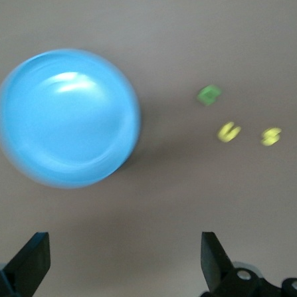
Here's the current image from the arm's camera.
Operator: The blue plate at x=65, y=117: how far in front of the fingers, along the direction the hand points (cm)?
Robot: about 22.8 cm
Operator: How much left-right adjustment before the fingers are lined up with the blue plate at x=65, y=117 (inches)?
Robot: 4.1 in to the left
